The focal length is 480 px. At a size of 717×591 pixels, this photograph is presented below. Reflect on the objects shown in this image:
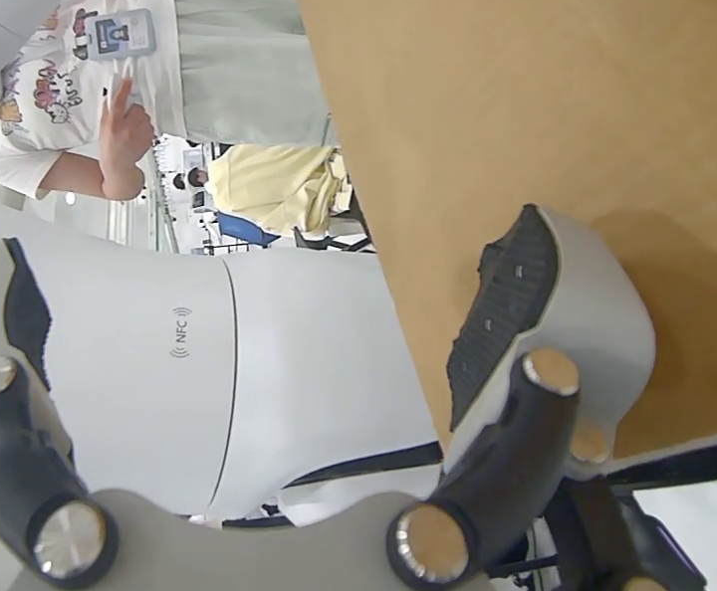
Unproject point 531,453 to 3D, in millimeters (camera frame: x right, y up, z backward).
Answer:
(24, -22, -75)

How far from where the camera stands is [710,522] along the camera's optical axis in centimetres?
62.2

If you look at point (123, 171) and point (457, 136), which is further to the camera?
point (123, 171)

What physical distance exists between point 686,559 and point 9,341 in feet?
2.72

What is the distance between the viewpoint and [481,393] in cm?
9.1

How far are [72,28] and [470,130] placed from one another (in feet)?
2.43

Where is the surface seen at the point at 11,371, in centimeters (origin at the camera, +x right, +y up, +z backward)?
(-5.7, -1.3, -7.2)

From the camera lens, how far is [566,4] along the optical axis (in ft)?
0.37

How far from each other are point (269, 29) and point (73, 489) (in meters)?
0.78

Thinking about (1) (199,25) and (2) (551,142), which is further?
(1) (199,25)

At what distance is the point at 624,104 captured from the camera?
0.11m

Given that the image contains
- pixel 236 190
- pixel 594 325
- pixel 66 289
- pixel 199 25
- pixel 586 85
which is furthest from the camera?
pixel 236 190

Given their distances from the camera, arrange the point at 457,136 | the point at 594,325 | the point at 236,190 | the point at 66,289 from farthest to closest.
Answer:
the point at 236,190 > the point at 66,289 > the point at 457,136 > the point at 594,325

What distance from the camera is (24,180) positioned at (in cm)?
71.0

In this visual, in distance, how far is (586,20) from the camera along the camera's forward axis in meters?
0.11

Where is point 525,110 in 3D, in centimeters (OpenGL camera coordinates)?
(4.4, 4.9, -12.8)

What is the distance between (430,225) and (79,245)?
29.3 cm

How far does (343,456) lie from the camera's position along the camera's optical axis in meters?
0.37

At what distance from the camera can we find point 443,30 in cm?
15.1

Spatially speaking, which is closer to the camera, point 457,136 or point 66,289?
point 457,136

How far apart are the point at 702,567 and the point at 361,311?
58.8 centimetres

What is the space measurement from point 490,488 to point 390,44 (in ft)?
0.53

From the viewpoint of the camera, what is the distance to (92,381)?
0.30m
